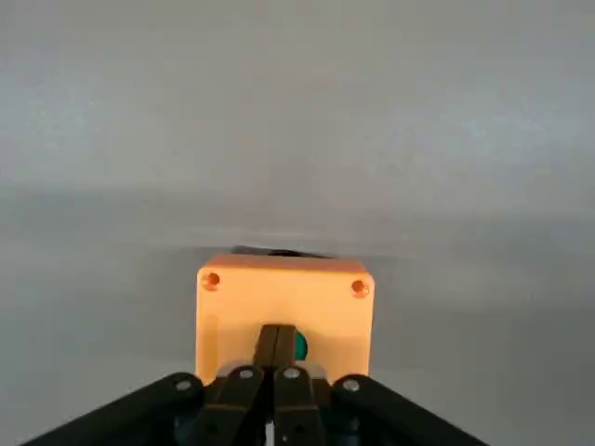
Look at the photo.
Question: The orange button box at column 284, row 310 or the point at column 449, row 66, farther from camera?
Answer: The point at column 449, row 66 is the farther one.

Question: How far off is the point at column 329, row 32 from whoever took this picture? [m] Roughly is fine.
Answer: It's roughly 0.21 meters from the lens.

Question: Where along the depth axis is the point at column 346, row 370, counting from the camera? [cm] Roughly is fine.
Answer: Estimated at 16 centimeters.

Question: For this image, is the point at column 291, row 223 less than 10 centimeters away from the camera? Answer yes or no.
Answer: no

